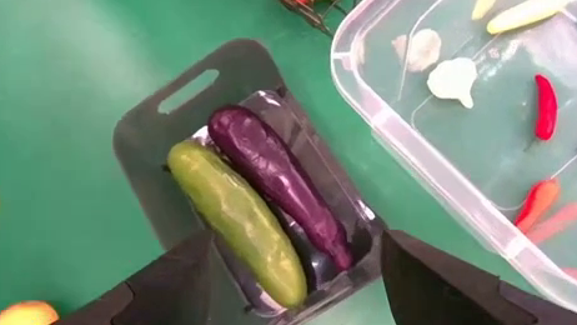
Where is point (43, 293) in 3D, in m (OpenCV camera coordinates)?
(-0.241, 0.128, 0.382)

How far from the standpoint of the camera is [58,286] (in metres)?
0.38

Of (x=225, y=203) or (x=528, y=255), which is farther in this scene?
(x=225, y=203)

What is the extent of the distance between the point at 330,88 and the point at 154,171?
6.70 inches

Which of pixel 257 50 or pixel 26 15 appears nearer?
pixel 257 50

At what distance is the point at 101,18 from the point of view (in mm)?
434

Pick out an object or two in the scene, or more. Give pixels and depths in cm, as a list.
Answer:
- green cucumber (236, 221): 31.4 cm
- purple eggplant (277, 183): 32.3 cm

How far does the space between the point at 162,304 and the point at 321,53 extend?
34.1 cm

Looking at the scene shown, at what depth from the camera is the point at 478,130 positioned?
33.9 centimetres

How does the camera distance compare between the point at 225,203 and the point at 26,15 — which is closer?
the point at 225,203

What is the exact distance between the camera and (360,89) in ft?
0.70

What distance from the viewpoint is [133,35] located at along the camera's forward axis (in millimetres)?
422

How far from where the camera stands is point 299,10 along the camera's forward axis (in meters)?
0.38

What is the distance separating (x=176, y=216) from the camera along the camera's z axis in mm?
332

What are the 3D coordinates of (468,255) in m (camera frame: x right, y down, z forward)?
(0.142, 0.073, 0.324)

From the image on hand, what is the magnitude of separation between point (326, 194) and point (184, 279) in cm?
27.5

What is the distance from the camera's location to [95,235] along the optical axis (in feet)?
1.26

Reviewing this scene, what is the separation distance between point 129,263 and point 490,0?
0.39m
